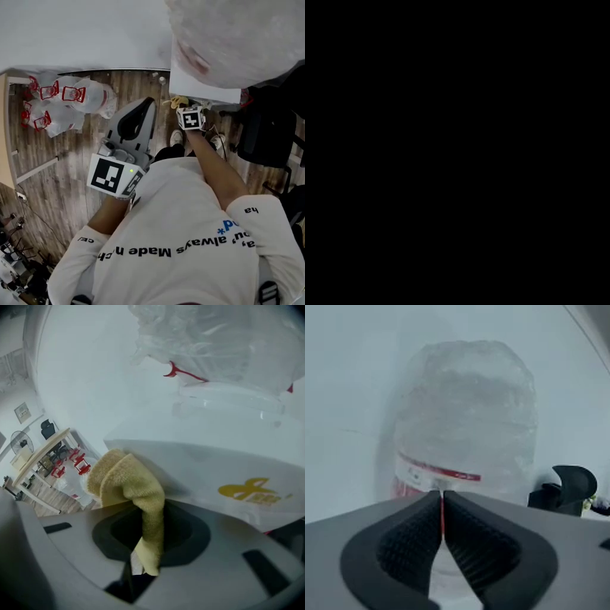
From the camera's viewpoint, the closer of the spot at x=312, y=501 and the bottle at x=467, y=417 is the bottle at x=467, y=417.
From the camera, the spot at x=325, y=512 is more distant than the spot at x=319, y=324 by 0.106 metres.
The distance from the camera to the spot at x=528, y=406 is 0.246 metres.
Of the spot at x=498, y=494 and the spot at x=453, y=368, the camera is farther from the spot at x=498, y=494.
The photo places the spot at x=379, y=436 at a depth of 0.377 metres.
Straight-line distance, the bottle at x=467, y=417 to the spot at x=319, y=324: 0.376 metres.
